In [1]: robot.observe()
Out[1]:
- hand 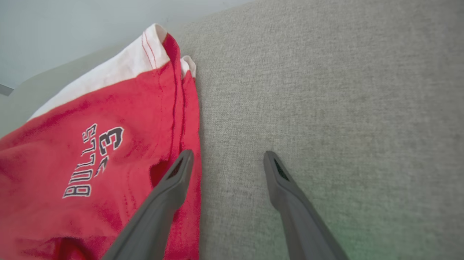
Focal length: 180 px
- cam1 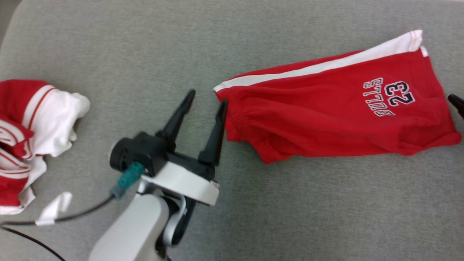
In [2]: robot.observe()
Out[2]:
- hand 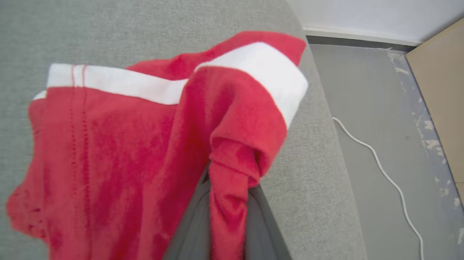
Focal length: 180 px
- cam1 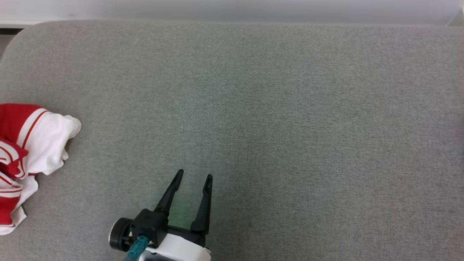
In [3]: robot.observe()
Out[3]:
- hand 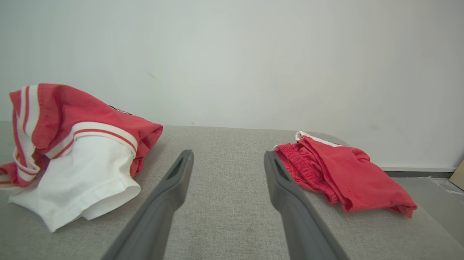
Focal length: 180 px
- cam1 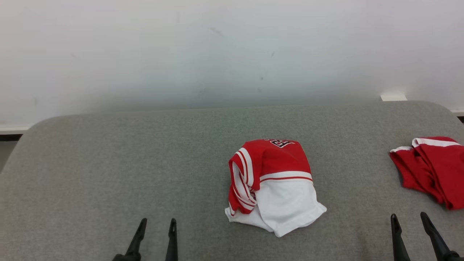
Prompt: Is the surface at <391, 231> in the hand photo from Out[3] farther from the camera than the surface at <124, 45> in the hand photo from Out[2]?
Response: yes

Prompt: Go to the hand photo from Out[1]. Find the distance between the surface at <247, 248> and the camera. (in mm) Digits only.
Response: 110

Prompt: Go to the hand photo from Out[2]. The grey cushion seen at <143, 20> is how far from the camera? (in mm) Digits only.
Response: 190

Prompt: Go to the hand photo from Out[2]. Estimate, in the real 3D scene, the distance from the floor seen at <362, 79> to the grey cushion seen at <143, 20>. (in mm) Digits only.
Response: 763

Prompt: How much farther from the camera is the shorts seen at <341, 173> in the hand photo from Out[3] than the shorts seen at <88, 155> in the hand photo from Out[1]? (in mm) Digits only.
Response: 103

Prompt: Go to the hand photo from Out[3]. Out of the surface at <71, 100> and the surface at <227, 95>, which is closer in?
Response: surface at <71, 100>

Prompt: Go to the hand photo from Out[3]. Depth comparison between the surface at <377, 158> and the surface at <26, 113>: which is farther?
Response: surface at <377, 158>

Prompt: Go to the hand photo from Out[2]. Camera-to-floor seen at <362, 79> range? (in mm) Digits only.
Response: 672

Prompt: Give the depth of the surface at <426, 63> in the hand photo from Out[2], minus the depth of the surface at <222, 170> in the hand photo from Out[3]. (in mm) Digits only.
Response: 403

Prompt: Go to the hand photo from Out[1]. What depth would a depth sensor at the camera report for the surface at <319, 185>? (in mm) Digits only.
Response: 110

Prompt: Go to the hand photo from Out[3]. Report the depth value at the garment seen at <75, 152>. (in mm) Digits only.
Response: 195

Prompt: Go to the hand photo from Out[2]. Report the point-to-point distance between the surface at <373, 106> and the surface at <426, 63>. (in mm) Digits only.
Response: 326

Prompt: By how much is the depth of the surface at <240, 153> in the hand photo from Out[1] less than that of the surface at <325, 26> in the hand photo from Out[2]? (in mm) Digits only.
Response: 493

